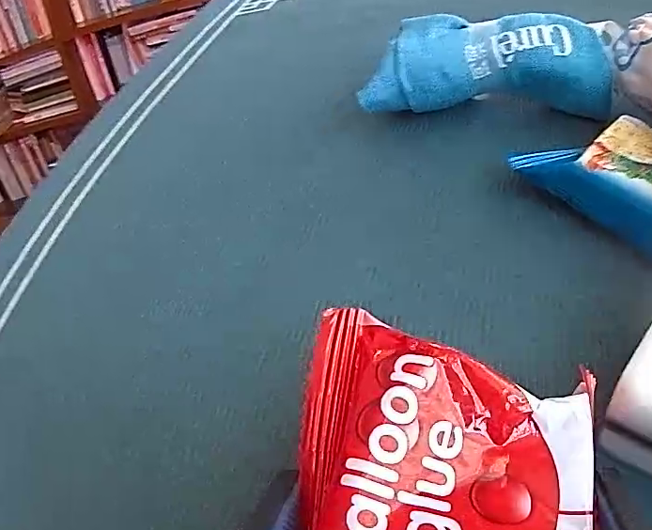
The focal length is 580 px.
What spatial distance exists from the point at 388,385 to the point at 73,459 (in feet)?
0.378

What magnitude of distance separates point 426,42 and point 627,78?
8.4cm

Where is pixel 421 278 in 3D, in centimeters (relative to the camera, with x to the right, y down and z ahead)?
(3.0, 0.4, 18.2)

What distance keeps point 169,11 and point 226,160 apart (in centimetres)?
133.2

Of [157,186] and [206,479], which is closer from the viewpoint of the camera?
[206,479]

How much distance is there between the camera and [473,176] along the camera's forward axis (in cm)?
21.5

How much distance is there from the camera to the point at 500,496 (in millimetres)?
93

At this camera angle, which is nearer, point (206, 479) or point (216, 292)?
point (206, 479)

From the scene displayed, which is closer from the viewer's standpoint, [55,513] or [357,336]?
[357,336]

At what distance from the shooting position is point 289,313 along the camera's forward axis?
185mm

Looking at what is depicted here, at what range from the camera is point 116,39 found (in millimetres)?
1494

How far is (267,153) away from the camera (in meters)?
0.260

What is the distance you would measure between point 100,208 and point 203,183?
0.180 feet

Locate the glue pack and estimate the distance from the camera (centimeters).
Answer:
[449, 497], 9.4 centimeters

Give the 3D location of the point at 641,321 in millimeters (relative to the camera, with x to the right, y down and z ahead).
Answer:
(90, 15, 149)

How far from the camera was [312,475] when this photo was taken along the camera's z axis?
0.339 ft

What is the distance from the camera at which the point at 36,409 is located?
0.183 meters

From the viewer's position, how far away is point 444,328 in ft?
0.542
